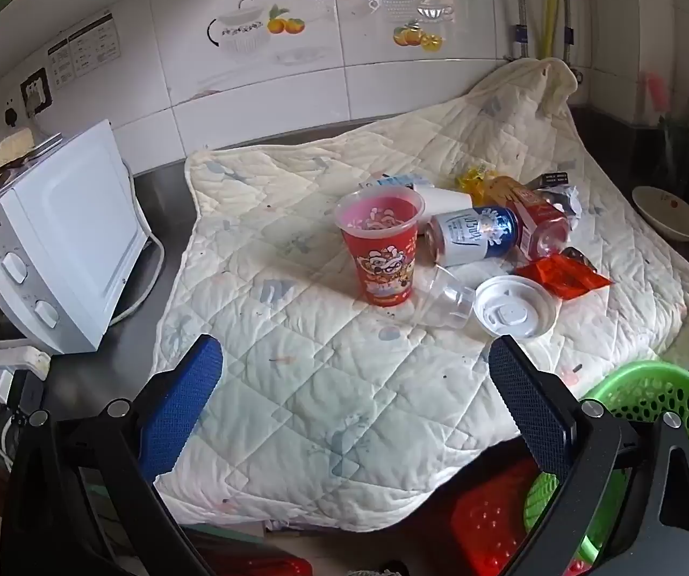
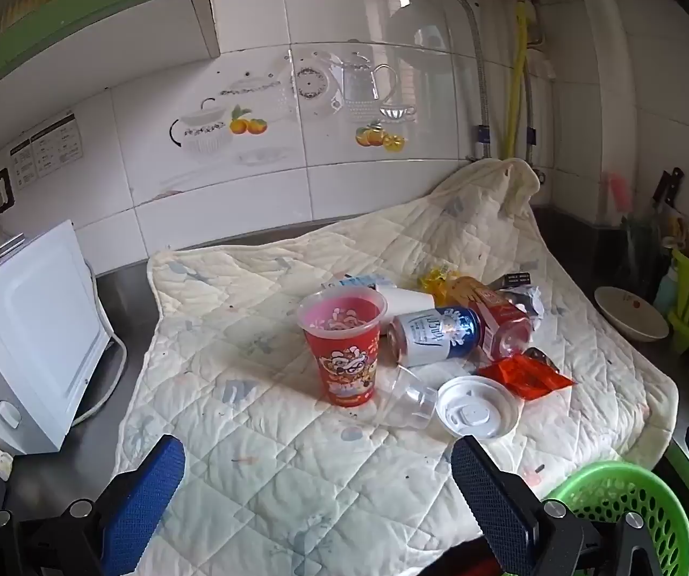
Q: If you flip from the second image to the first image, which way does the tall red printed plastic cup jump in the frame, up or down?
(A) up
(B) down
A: (A) up
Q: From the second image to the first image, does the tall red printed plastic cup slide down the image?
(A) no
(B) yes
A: (A) no
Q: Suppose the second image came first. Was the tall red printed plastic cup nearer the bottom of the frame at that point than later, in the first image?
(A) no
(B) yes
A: (B) yes
